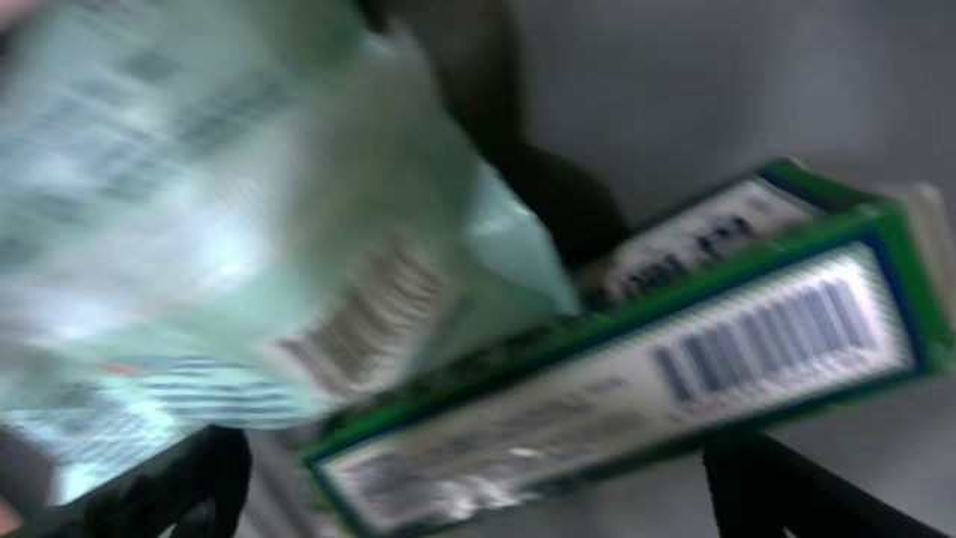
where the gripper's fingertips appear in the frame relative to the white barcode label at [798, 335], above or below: Below.
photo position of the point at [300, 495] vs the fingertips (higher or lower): Lower.
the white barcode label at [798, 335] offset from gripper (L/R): Right by 0.04 metres.
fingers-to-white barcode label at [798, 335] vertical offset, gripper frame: Up by 0.04 metres.
